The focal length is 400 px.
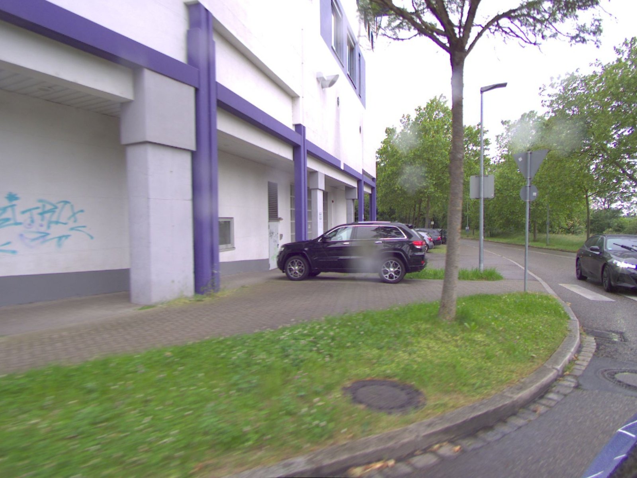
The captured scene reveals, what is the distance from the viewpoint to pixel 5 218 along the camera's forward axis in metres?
7.18

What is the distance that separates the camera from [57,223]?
800 cm

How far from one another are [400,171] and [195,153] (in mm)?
32054

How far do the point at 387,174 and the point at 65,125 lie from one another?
32052mm

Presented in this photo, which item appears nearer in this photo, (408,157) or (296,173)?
(296,173)

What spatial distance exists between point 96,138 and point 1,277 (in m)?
3.31

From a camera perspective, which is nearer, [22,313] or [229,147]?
[22,313]

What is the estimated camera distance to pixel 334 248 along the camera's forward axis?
1188cm

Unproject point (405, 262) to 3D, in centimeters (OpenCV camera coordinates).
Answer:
(252, 65, 1155)

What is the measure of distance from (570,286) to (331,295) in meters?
7.02

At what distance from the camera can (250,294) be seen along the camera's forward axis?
8864 mm

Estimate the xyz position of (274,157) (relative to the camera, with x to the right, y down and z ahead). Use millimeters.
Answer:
(-1721, -3085, 15452)

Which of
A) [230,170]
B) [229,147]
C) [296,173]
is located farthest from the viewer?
[296,173]

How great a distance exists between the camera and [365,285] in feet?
34.8

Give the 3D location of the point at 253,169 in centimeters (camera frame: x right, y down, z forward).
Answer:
(-266, -277, 1617)

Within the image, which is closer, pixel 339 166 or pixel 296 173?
pixel 296 173

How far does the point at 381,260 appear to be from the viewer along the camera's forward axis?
38.3 ft

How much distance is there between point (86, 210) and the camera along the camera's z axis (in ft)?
28.0

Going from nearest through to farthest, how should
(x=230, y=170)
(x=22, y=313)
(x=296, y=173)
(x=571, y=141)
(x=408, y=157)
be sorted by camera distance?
(x=22, y=313), (x=230, y=170), (x=296, y=173), (x=571, y=141), (x=408, y=157)

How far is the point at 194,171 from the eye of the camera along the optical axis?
860cm

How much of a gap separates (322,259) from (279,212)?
24.3ft

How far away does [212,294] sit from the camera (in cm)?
889

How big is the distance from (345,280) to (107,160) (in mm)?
6988
